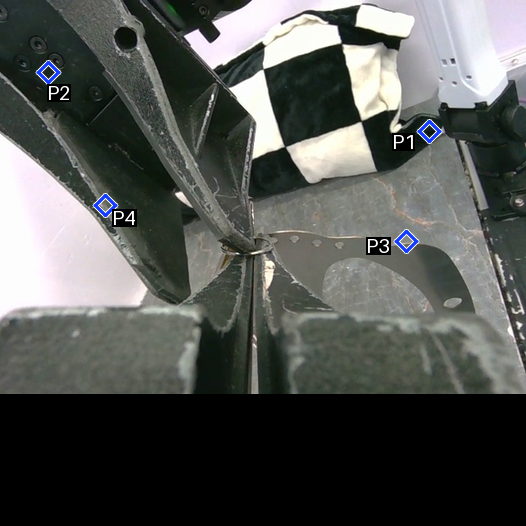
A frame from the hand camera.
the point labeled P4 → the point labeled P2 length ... 6.2 cm.
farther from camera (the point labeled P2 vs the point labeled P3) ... The point labeled P3.
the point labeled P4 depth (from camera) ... 11.8 cm.
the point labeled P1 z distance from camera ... 64.8 cm.
